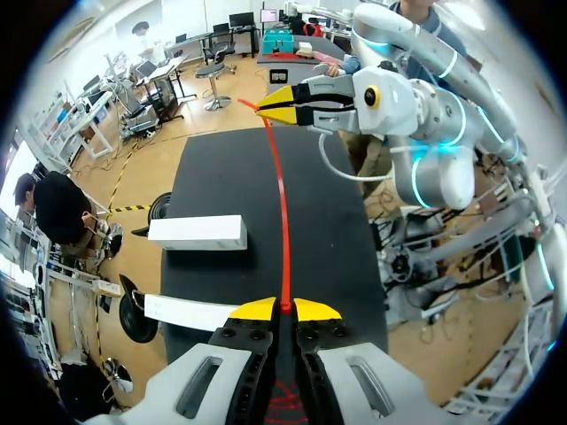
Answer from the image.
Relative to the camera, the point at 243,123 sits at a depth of 188 centimeters.
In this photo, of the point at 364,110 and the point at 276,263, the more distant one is the point at 276,263.
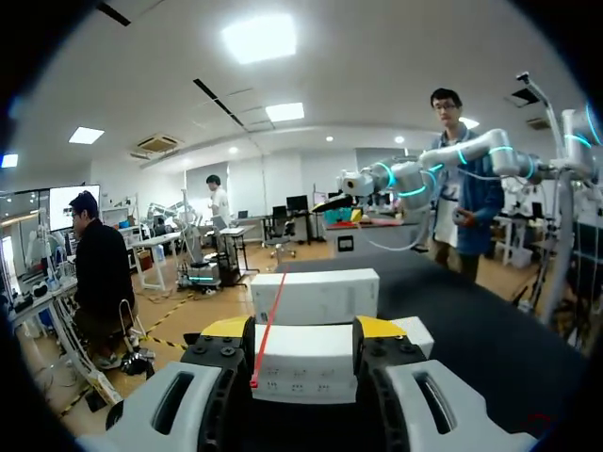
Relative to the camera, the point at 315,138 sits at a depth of 436 centimeters.
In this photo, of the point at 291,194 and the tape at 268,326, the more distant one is the point at 291,194.
